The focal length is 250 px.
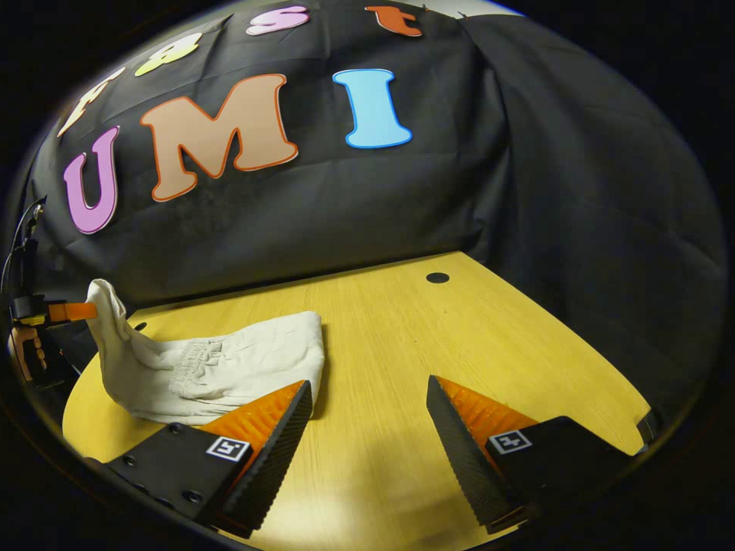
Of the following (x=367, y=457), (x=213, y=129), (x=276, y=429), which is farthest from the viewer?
(x=213, y=129)

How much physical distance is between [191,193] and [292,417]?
59.9 cm

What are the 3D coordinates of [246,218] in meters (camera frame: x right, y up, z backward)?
(-0.293, 0.159, -0.527)

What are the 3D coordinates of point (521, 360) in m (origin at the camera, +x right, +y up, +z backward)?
(0.223, -0.138, -0.283)

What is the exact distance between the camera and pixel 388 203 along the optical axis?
0.580m

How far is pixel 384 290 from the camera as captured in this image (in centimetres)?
54.8

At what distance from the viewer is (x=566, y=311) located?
1.963 feet

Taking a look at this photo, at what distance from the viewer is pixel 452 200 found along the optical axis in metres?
0.608

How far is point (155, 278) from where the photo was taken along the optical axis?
53.1cm

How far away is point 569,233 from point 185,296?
3.861 feet

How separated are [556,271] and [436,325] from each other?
1.734ft

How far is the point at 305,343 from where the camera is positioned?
354 mm

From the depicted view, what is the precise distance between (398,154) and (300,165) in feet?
0.785

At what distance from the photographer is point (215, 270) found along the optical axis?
1.865 ft

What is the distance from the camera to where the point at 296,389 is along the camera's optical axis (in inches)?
5.13

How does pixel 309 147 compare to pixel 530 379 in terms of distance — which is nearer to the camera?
pixel 530 379

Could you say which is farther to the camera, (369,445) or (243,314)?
(243,314)

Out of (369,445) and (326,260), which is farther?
(326,260)

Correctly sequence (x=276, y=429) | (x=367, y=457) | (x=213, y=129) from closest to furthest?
1. (x=276, y=429)
2. (x=367, y=457)
3. (x=213, y=129)

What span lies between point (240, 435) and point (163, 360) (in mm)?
452

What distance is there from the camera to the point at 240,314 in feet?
1.734

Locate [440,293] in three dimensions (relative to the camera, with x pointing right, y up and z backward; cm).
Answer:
(15.4, -4.3, -49.8)

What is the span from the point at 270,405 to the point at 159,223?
0.645 meters
